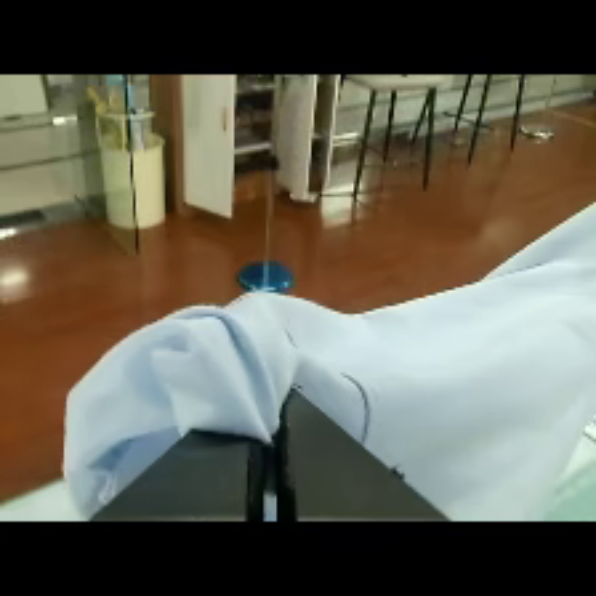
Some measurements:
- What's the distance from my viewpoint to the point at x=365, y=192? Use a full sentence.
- In camera coordinates, the point at x=365, y=192 has a depth of 2.93 m.
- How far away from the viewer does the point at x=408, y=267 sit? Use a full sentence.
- In camera coordinates, the point at x=408, y=267 has a depth of 2.37 m.
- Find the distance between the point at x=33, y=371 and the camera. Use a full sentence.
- The depth of the point at x=33, y=371 is 1.76 m.
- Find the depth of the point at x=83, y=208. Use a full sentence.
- Along the camera's viewing axis, the point at x=83, y=208 is 2.64 m out.
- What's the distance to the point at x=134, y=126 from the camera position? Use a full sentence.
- The camera's distance to the point at x=134, y=126 comes out to 2.32 m.
